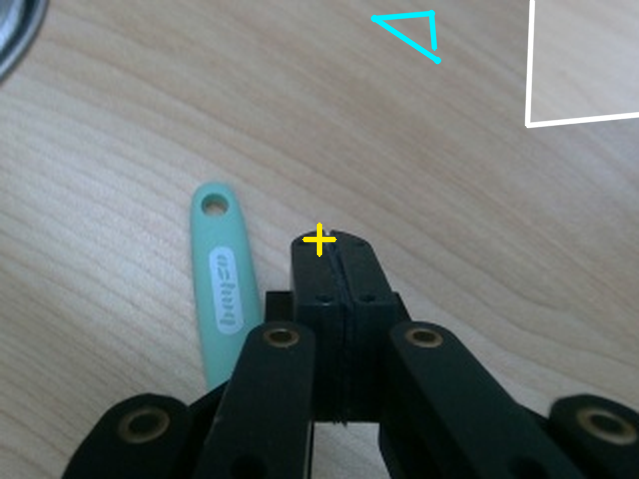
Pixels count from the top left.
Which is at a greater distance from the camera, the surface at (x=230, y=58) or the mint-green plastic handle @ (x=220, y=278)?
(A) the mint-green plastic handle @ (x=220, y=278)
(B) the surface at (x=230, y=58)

B

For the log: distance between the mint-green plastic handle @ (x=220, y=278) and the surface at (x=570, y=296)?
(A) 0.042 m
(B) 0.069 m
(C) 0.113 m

C

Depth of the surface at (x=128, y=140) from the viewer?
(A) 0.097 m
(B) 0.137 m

B

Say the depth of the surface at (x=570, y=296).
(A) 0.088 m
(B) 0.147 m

B

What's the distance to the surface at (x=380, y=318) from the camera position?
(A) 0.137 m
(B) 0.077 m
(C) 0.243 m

B

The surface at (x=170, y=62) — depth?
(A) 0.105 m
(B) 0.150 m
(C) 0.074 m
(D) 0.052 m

B

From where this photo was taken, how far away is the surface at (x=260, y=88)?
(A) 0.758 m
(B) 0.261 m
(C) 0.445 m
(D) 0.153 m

D

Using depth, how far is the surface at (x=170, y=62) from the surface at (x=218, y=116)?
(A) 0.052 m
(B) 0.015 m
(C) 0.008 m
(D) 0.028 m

D

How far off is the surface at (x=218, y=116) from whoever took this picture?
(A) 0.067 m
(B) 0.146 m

B

